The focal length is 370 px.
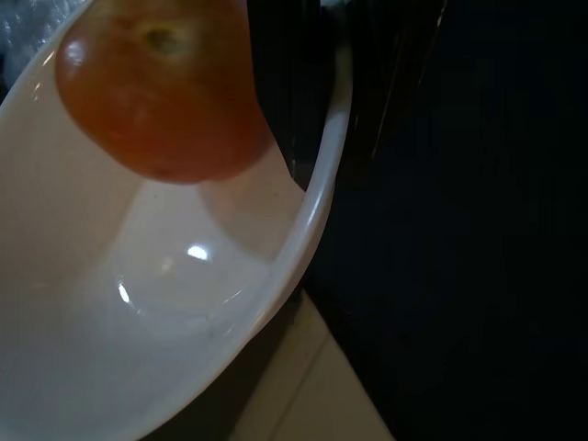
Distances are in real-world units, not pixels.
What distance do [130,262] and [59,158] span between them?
5.7cm

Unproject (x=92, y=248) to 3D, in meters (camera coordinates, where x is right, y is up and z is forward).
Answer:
(-0.089, -0.014, 0.164)

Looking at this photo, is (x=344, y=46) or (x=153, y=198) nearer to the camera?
(x=344, y=46)

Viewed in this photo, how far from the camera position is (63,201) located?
0.163m

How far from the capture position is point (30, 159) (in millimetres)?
164

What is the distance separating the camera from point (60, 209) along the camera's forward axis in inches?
6.39

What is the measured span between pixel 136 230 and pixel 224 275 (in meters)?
0.051

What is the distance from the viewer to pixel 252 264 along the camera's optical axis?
0.131 m

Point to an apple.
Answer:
(156, 91)

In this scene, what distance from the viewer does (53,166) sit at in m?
0.166

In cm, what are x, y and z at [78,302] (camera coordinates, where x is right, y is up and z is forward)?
(-9.0, -3.6, 15.5)

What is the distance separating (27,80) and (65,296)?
0.101 meters

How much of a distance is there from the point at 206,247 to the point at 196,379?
0.081 metres

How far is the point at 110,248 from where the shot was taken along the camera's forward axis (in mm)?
165

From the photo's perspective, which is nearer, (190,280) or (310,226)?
(310,226)

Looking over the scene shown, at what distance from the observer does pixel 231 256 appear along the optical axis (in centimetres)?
14.3

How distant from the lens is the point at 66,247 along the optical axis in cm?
16.1

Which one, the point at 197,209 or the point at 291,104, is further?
the point at 197,209
